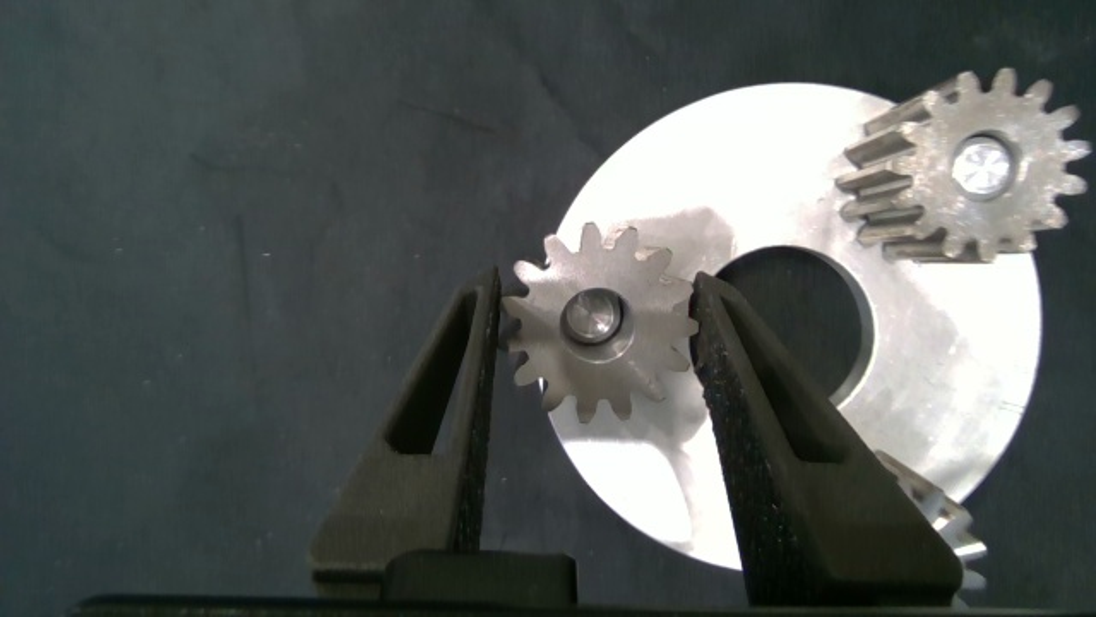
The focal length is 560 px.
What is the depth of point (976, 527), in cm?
16.0
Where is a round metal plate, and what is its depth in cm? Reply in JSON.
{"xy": [716, 180], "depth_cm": 15.0}
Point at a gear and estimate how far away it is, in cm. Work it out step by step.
Position in the image: (961, 156)
Edges: (926, 93), (1003, 252)
Apparent size = √((1003 - 926)² + (252 - 93)²) = 177 px
Actual size ≈ 4.0 cm
Depth = focal length × actual size / apparent size = 560 × 4.0 / 177 = 12.7 cm
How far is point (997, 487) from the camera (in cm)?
15.9
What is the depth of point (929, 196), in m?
0.122
